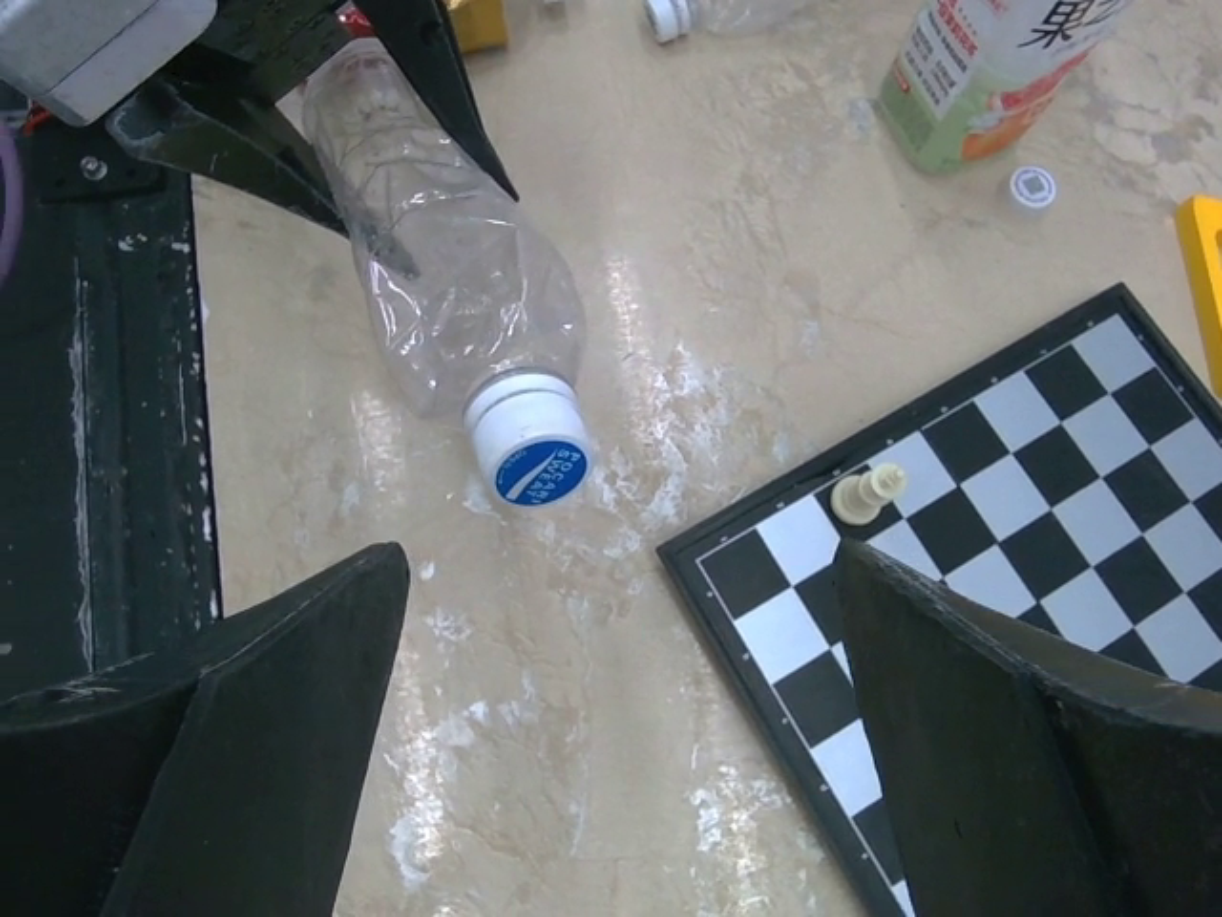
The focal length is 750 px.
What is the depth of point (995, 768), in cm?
8.5
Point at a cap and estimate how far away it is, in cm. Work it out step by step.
Pixel: (527, 434)
Edge pixels: (508, 375), (550, 502)
Size in pixels = √((550 - 508)² + (502 - 375)²) = 134 px
True size ≈ 3.6 cm
Depth = focal length × true size / size in pixels = 750 × 3.6 / 134 = 20.1 cm
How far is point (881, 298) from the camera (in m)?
0.447
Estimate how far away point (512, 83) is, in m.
0.474
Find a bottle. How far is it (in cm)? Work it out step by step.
Pixel: (478, 316)
Edge pixels: (368, 300), (545, 239)
Size in pixels = √((545 - 368)² + (300 - 239)²) = 187 px
True size ≈ 5.6 cm
Depth = focal length × true size / size in pixels = 750 × 5.6 / 187 = 22.5 cm
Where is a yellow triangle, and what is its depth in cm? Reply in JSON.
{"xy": [1194, 237], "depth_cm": 45.3}
